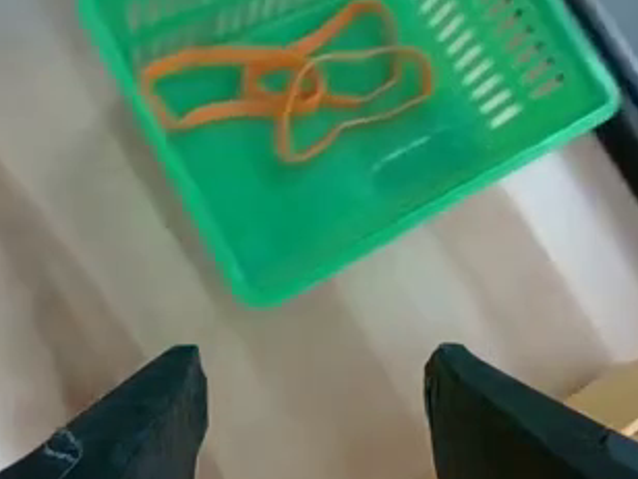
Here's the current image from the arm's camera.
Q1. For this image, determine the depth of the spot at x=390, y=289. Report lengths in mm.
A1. 265 mm.

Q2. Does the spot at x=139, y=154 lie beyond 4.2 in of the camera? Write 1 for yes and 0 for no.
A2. 1

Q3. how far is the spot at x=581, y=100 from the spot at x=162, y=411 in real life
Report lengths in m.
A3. 0.215 m.

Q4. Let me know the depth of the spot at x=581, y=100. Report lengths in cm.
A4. 24.8 cm.

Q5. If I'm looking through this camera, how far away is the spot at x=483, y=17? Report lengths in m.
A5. 0.267 m.

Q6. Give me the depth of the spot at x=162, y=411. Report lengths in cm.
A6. 7.8 cm.

